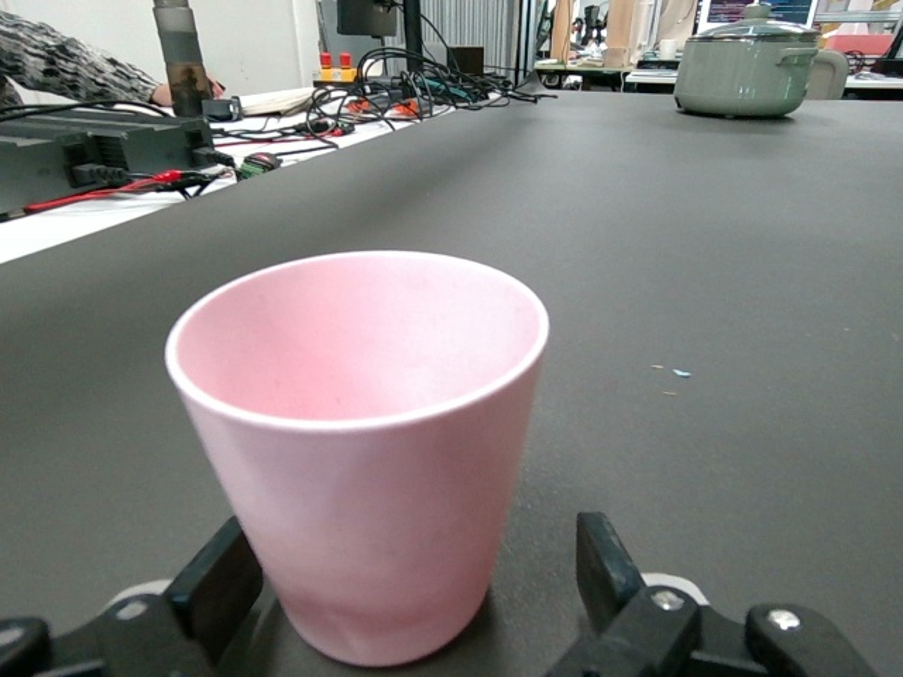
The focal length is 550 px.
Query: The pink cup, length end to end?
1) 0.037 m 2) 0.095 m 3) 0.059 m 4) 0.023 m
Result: 2)
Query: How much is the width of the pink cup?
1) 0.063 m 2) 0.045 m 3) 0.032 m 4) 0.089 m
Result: 1)
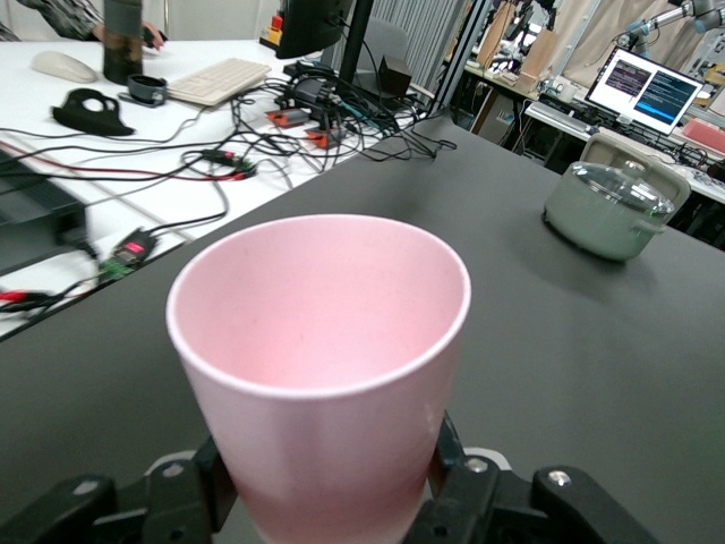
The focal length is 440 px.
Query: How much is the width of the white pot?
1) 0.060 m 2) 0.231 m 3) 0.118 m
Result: 2)
